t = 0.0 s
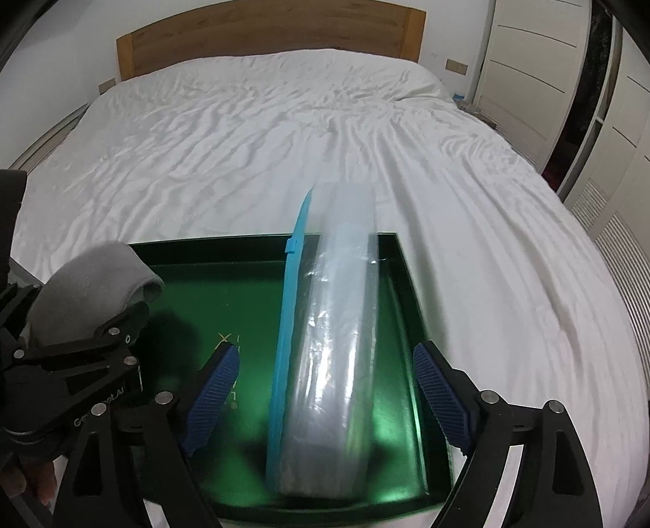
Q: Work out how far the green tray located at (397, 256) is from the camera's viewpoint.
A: 0.244 m
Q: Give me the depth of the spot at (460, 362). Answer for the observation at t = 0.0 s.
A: 0.186 m
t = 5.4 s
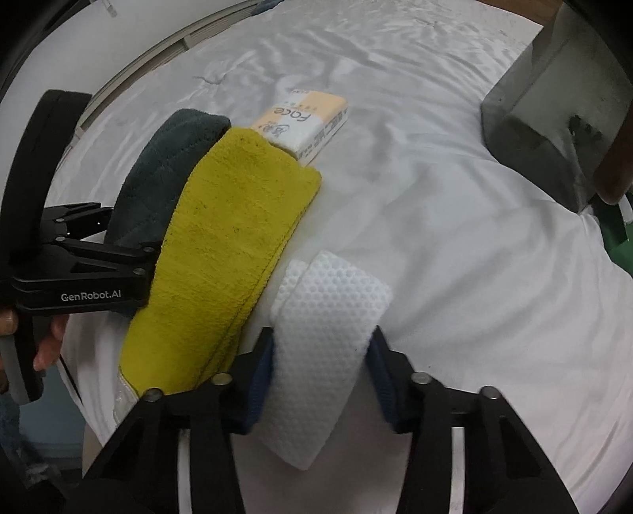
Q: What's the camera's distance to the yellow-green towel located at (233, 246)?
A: 0.119 m
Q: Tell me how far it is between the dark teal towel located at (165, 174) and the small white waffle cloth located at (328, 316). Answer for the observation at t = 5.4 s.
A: 0.138 m
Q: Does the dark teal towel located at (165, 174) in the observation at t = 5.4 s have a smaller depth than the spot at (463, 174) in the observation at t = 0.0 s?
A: yes
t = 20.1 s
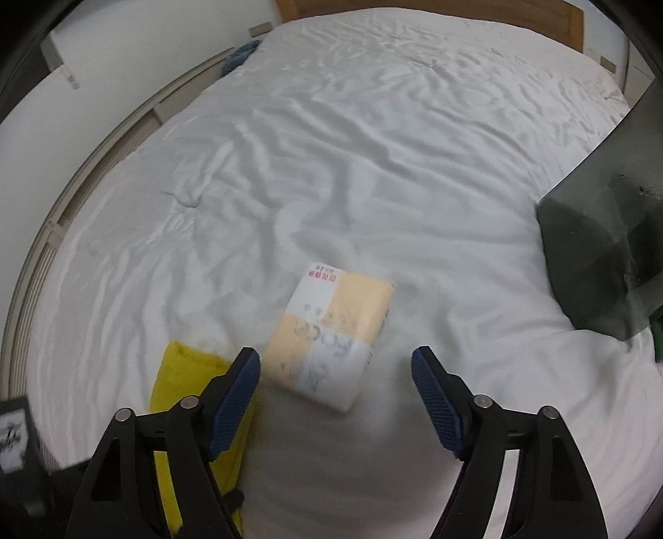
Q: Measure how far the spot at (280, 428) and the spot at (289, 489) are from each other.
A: 0.031 m
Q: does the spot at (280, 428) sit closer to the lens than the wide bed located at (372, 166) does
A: yes
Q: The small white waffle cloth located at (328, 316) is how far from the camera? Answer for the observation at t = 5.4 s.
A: 0.110 m
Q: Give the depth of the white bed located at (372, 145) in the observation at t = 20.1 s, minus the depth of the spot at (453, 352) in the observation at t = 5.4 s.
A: 0.064 m
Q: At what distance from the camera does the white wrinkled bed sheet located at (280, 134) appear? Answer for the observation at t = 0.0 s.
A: 0.445 m
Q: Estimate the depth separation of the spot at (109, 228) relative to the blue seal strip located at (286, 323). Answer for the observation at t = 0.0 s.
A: 0.081 m
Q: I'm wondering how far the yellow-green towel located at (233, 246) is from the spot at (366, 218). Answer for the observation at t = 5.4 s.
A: 0.074 m
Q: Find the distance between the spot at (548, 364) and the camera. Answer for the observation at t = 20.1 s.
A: 0.083 m
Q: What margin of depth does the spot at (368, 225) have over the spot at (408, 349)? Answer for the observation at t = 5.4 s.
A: 0.026 m
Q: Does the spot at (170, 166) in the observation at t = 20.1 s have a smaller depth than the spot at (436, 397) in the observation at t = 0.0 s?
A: no
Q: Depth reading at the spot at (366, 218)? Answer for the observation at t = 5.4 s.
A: 0.139 m
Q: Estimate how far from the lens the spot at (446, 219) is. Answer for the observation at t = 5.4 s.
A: 0.131 m
